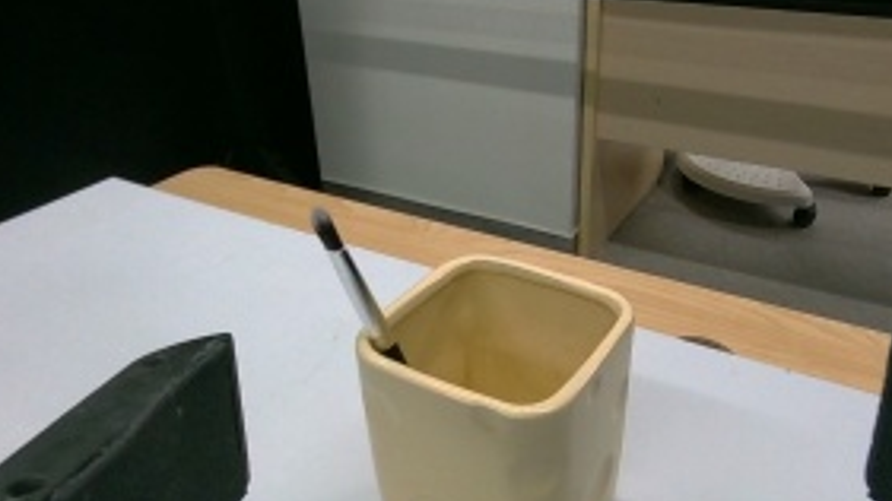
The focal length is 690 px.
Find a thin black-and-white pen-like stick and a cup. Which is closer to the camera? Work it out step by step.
Thin black-and-white pen-like stick: pixel (372, 321), depth ~ 23.7 cm
Cup: pixel (496, 416), depth ~ 20.7 cm
Comparison: 20.7 < 23.7
Closer to the camera: cup
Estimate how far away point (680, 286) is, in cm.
50.3
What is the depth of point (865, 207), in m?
1.927
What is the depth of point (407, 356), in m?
0.270
